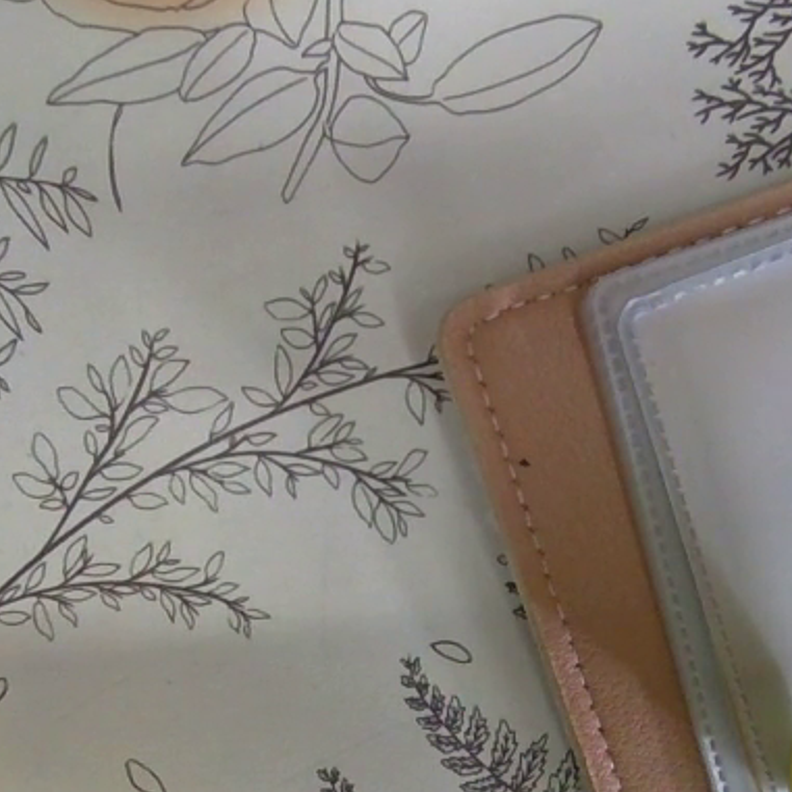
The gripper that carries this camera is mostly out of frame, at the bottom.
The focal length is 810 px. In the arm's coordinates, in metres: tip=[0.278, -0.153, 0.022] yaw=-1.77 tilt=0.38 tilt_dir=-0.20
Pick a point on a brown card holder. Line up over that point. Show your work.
Brown card holder: at (516, 352)
Going straight down, the gripper lands at: (388, 729)
Offset right in the picture ≈ 0.016 m
Offset up in the picture ≈ 0.047 m
Picture right, in the arm's axes = (cos(yaw), sin(yaw)) = (cos(-1.77), sin(-1.77)) = (-0.198, -0.980)
Picture up, in the arm's axes = (-sin(yaw), cos(yaw)) = (0.980, -0.198)
Move = offset right × picture right + offset up × picture up = 0.016 × (-0.198, -0.980) + 0.047 × (0.980, -0.198) = (0.043, -0.025) m
New position = tip + move = (0.278, -0.153) + (0.043, -0.025) = (0.321, -0.178) m
Length of the move = √(0.043² + (-0.025)²) = 0.050 m
Lined up before moving (within 0.02 m)? 0.050 ≥ 0.02, so no
